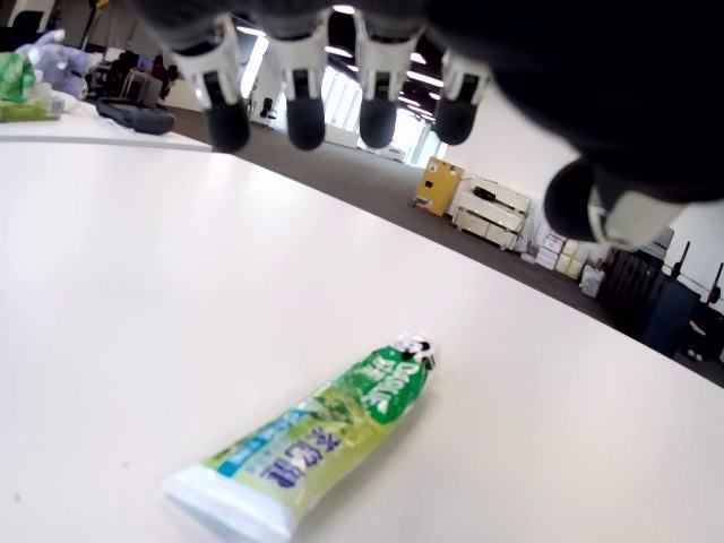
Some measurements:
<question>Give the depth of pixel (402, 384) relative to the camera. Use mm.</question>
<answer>203 millimetres</answer>
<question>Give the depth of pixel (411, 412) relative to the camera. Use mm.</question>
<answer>222 millimetres</answer>
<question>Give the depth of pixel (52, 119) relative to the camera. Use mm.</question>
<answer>562 millimetres</answer>
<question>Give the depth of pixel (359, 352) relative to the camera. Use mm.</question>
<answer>263 millimetres</answer>
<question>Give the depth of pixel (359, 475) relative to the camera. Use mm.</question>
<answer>165 millimetres</answer>
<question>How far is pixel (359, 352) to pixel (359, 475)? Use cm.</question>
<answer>10.3 centimetres</answer>
